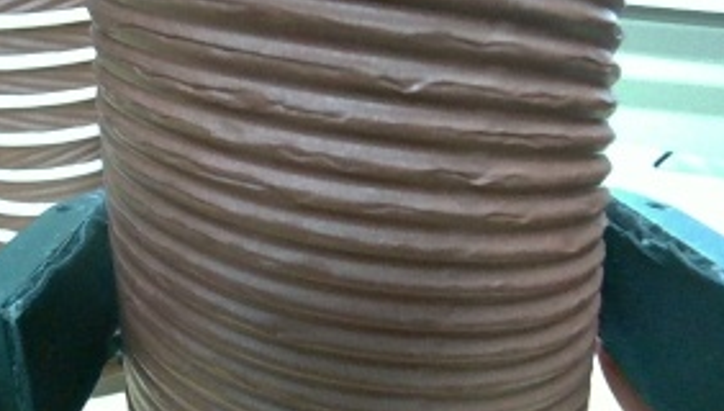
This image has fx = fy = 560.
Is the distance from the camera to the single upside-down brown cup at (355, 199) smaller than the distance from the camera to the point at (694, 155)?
Yes
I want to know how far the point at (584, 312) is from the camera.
7.1 centimeters
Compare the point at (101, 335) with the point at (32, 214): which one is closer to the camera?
The point at (101, 335)
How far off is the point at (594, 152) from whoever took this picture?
6.6 centimeters
